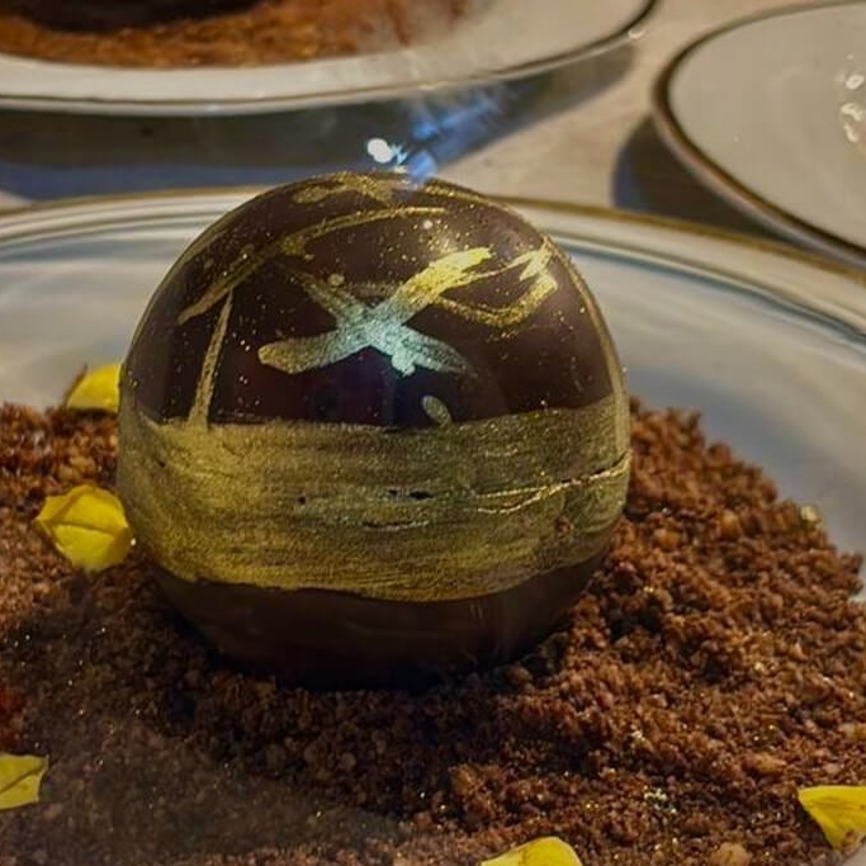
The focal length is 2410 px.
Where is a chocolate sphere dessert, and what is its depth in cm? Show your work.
Position in the image: (373, 429)
Edges: (318, 178), (424, 671)
Span in pixels = √((424 - 318)² + (671 - 178)²) = 504 px
Real span ≈ 6.6 cm
Depth = focal length · real span / span in pixels = 2410 · 6.6 / 504 = 31.6 cm
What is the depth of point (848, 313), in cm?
40.7
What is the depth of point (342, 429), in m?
0.306
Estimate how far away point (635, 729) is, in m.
0.327
